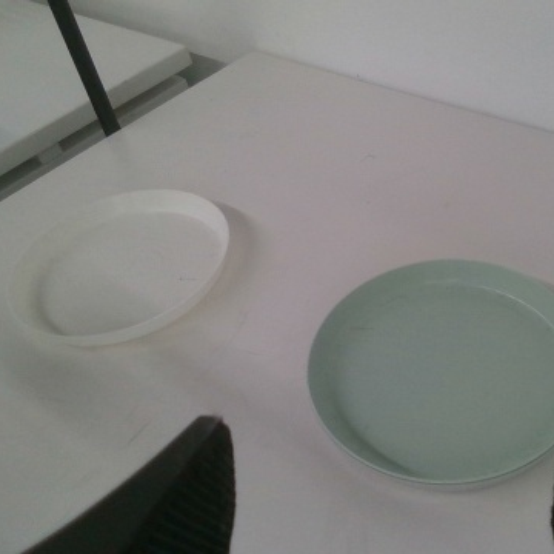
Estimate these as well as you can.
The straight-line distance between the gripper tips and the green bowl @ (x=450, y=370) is 36.2 centimetres.
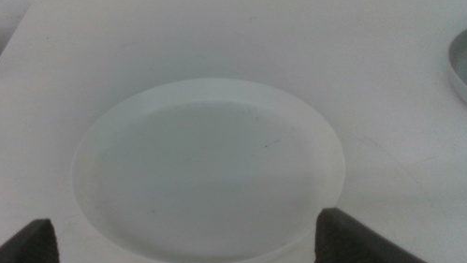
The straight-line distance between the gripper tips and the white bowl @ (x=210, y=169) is 18.8 centimetres.
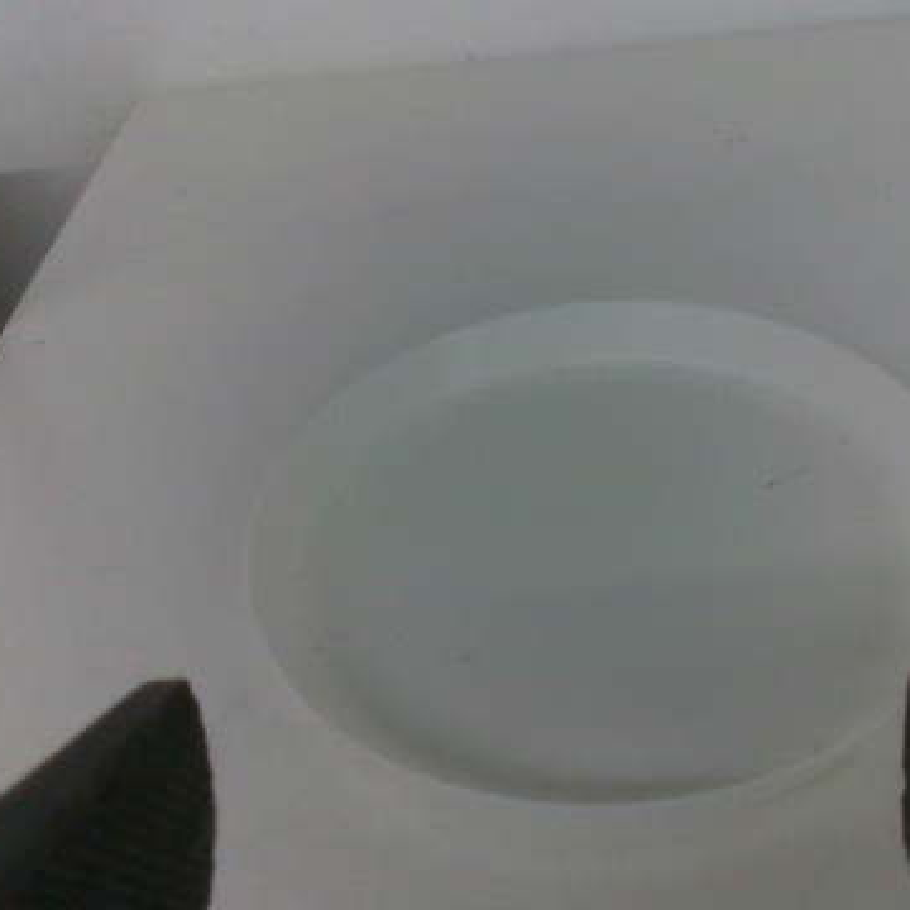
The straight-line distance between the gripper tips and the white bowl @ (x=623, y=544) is 18.8 centimetres.
